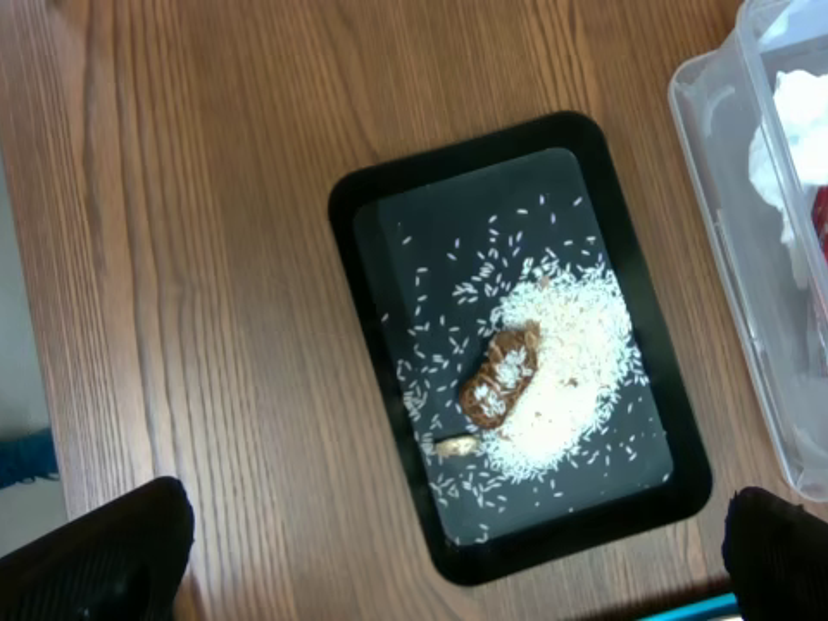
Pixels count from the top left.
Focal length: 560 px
- Compute the depth of the black tray in camera coordinates.
(a) 22.2 centimeters
(b) 39.6 centimeters
(c) 70.6 centimeters
(d) 125.9 centimeters
- (b) 39.6 centimeters
- The black tray less wide than 10 centimeters?
(a) Yes
(b) No
- (b) No
- Give me a length estimate for the black tray.
(a) 28.7 centimeters
(b) 43.0 centimeters
(c) 96.1 centimeters
(d) 64.2 centimeters
- (a) 28.7 centimeters
